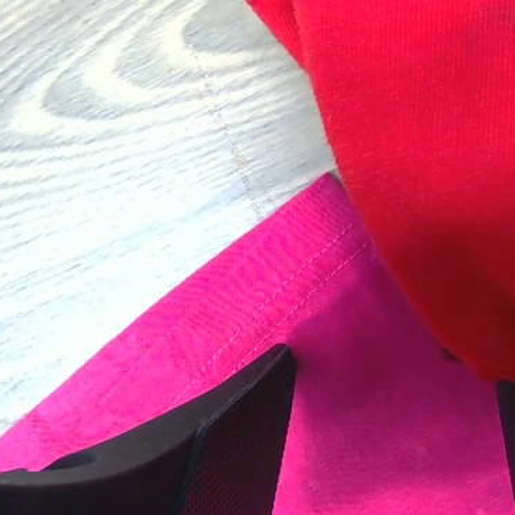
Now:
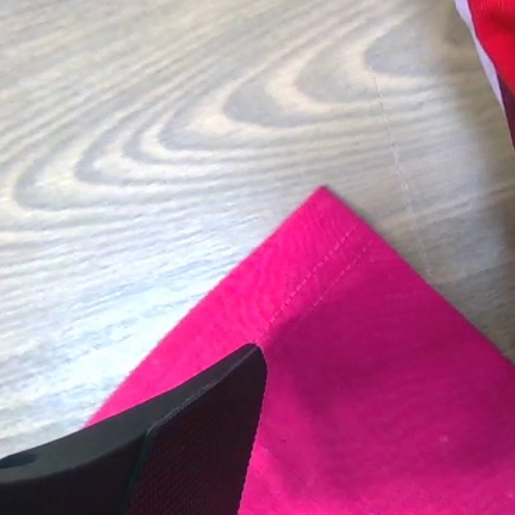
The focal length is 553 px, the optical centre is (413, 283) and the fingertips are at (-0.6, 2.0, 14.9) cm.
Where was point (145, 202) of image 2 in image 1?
out of view
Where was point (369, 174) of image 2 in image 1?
[205, 161]
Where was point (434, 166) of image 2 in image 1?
[270, 146]
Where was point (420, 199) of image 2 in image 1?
[259, 183]
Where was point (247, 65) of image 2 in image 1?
[60, 55]
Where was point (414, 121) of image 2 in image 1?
[244, 99]
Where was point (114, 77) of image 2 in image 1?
out of view
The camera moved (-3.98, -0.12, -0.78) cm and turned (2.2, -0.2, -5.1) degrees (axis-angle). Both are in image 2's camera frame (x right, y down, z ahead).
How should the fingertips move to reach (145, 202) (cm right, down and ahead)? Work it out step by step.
In image 1: out of view, so can't triangulate
Depth by eye ≈ 15.7 cm
Right of the camera = (x − centre x) × depth / focal length = (145 − 413) × 15.7 / 553 = -7.6 cm
Down from the camera = (y − centre y) × depth / focal length = (202 − 283) × 15.7 / 553 = -2.3 cm
Offset = (right, down, depth) − fingertips = (-7.6, -2.3, 15.7) − (-0.6, 2.0, 14.9) = (-7.0, -4.3, 0.8) cm
Is that point where the fingertips would close? no
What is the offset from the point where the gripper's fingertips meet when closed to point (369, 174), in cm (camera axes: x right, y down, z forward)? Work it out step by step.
In image 1: (205, 161)
Lens distortion: small
Without the rotation = (205, 161) rotated by (-2.2, 0.2, 5.1) degrees = (220, 166)
Disparity in x = 220 − 369 = -149 px
Pixels from centre = 220 − 413 = -193 px
Depth = (focal length × move right − pixels from centre × move ahead) / disparity = (553 × (-3.98) − (-193) × (-0.78)) / (-149) = (-2200.94 − 150.54) / (-149) = -2351.48 / (-149) = 15.8 cm
Right of the camera = (x − centre x) × depth / focal length = (369 − 413) × 15.8 / 553 = -1.3 cm
Down from the camera = (y − centre y) × depth / focal length = (174 − 283) × 15.8 / 553 = -3.1 cm
Offset = (right, down, depth) − fingertips = (-1.3, -3.1, 15.8) − (-0.6, 2.0, 14.9) = (-0.7, -5.1, 0.9) cm
Is that point where the fingertips would close? no
